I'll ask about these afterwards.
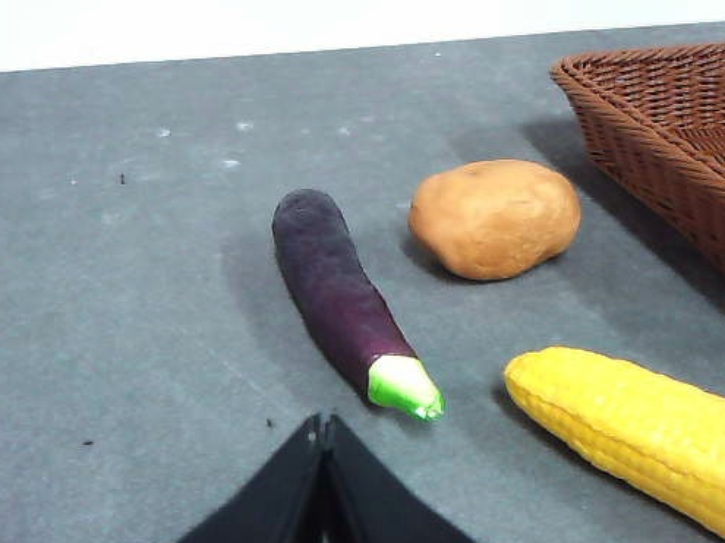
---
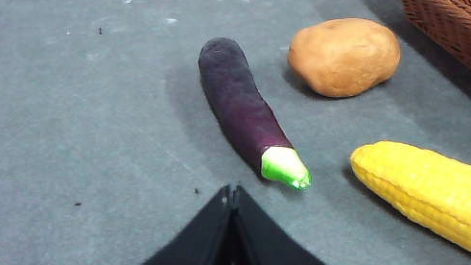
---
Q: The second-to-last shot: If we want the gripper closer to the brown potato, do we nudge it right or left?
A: right
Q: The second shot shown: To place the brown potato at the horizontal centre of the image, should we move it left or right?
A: left
